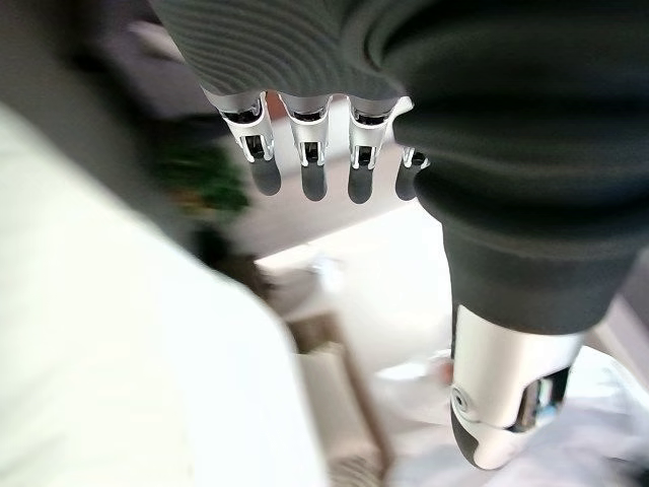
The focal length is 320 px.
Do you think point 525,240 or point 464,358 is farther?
point 464,358

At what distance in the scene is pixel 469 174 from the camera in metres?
0.059

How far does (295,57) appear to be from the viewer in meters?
0.076

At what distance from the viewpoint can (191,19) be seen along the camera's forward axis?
79 millimetres

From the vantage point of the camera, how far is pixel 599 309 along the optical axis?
0.058 meters

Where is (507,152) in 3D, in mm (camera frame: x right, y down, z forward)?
(28, -17, 51)

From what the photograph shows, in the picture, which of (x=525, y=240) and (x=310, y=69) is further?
(x=310, y=69)

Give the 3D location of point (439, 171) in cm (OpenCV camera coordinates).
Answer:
(2.2, -1.8, 6.5)

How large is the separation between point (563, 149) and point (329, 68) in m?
0.056

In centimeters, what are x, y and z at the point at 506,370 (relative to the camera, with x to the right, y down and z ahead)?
(3.7, 2.4, 6.7)

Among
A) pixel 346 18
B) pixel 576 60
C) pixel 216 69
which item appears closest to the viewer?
pixel 576 60

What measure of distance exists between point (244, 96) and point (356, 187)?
97mm

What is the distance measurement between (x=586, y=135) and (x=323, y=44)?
55mm

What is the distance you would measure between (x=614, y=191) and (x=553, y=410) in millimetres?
49

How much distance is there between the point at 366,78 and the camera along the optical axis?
81 mm

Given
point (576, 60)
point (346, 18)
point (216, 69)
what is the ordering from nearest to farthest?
point (576, 60), point (346, 18), point (216, 69)

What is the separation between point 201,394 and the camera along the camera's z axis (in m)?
0.654

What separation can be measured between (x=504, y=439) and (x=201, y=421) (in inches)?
26.41

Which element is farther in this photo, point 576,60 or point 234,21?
point 234,21

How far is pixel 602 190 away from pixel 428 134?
30 millimetres

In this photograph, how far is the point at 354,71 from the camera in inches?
3.10

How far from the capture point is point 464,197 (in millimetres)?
60

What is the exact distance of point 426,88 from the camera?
60mm
